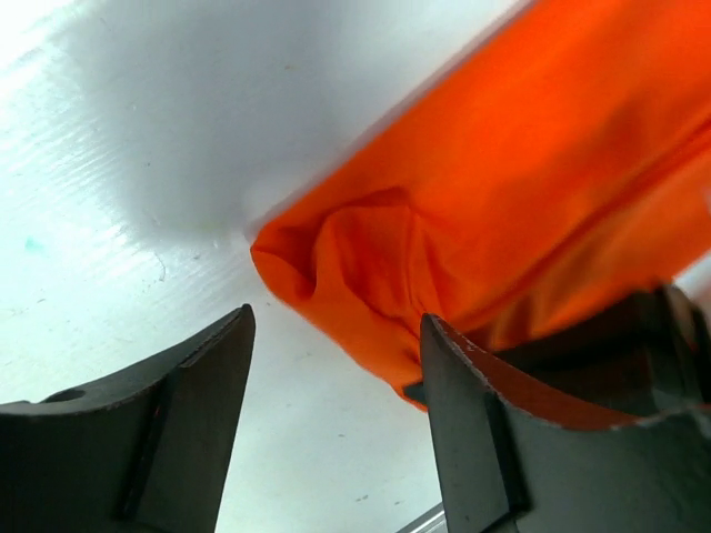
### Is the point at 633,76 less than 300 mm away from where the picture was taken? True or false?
true

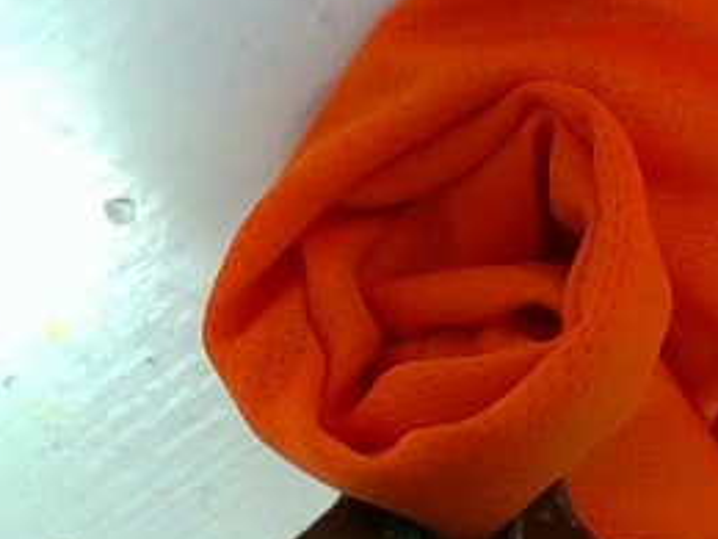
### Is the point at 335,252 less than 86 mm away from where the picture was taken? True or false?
false

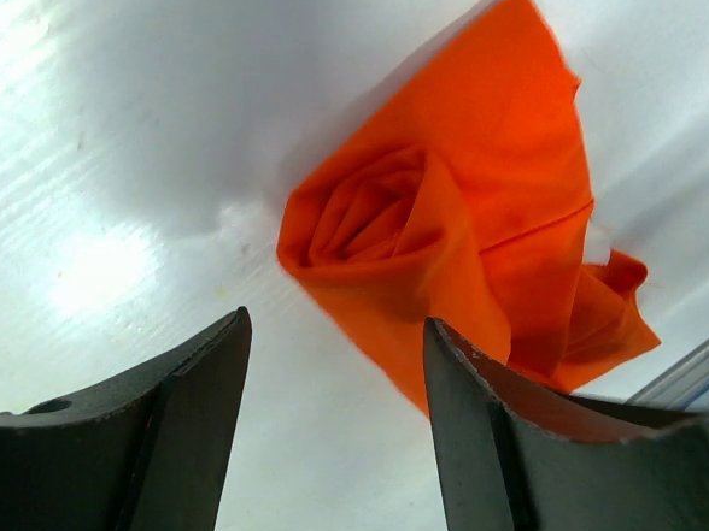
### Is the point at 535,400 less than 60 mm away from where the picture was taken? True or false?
false

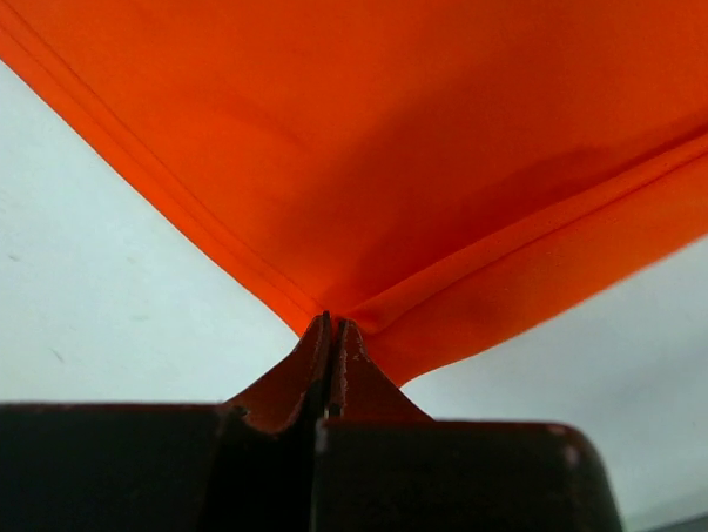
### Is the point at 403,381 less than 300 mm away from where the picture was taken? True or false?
true

